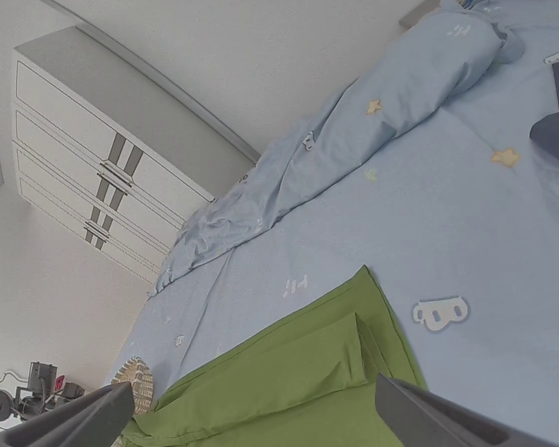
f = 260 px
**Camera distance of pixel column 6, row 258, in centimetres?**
218.5 centimetres

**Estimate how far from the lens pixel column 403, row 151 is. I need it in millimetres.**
419 millimetres

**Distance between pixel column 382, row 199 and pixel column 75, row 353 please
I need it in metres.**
3.638 metres

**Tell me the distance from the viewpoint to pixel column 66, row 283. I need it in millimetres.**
2552 millimetres

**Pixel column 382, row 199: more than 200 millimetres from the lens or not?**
Yes

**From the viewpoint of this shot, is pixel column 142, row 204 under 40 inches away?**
No

